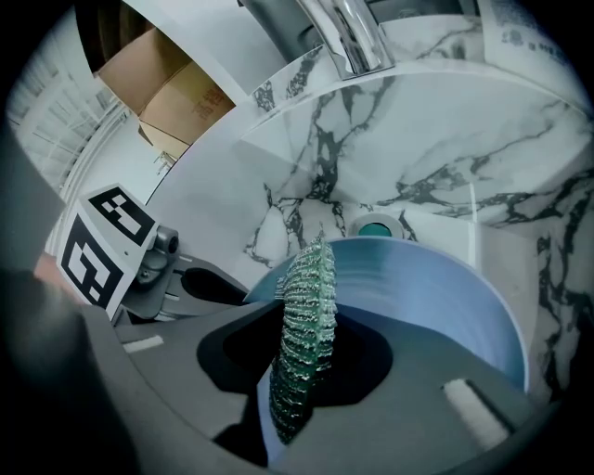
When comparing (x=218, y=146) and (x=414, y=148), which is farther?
(x=218, y=146)

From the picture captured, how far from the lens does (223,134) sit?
171mm

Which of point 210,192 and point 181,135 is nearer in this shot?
point 210,192

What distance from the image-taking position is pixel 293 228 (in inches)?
8.23

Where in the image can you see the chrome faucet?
[348, 32]

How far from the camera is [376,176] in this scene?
12.1 centimetres

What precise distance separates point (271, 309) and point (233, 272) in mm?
176

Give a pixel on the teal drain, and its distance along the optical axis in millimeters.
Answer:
(376, 225), 147 millimeters

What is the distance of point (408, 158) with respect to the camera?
8.5 centimetres

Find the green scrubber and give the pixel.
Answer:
(302,315)

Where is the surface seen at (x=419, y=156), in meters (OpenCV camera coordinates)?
(0.091, -0.057, 0.079)

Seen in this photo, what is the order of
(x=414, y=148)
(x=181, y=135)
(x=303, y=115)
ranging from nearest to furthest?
(x=414, y=148)
(x=303, y=115)
(x=181, y=135)

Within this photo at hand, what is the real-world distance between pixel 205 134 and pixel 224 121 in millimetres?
37

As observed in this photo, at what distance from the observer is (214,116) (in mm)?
466

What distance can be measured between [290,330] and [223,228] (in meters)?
0.19

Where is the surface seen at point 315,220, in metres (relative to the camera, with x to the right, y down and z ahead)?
(0.024, -0.016, 0.196)

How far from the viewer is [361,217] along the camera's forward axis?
0.16 meters

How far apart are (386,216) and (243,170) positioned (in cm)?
22.1

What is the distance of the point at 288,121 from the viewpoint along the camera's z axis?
0.11 metres

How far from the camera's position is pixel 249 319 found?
69 millimetres
